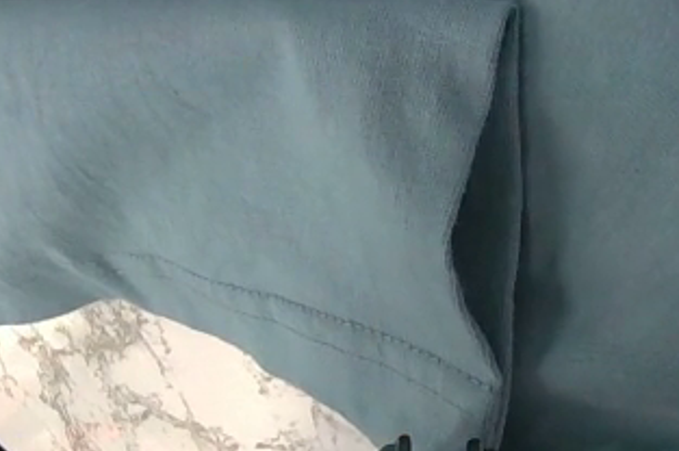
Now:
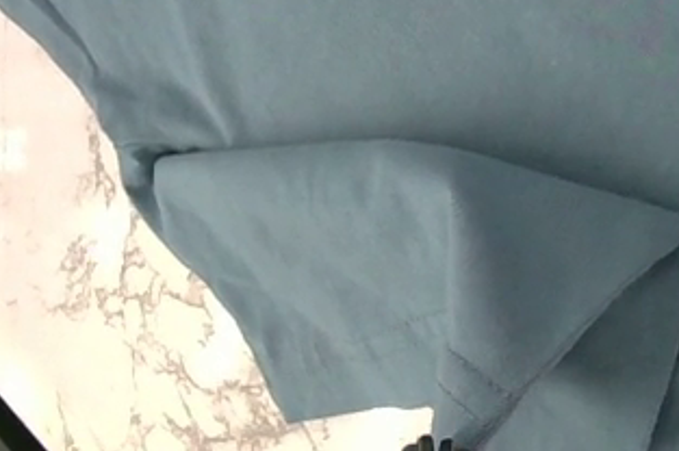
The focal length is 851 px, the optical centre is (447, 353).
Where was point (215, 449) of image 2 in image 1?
[66, 364]
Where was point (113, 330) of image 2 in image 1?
out of view
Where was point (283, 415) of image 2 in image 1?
[118, 324]
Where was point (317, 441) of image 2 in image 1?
[160, 354]
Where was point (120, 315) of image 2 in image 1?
out of view
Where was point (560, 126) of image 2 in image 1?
out of view
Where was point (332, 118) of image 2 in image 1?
out of view
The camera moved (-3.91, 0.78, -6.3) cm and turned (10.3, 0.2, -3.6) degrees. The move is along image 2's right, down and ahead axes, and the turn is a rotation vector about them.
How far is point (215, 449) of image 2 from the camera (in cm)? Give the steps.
Match in image 1: (66, 364)
Lens distortion: small
Without the rotation = (66, 364) rotated by (-10.3, -0.2, 3.6) degrees = (51, 494)
Disparity in x = 51 − 215 = -164 px
Pixels from centre = 51 − 447 = -396 px
Depth = (focal length × move right − pixels from centre × move ahead) ÷ disparity = (851 × (-3.91) − (-396) × (-6.3)) ÷ (-164) = (-3327.41 − 2494.8) ÷ (-164) = -5822.21 ÷ (-164) = 35.5 cm
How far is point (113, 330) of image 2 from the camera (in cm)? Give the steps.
Match in image 1: out of view, so can't triangulate
Depth by eye ≈ 36.7 cm
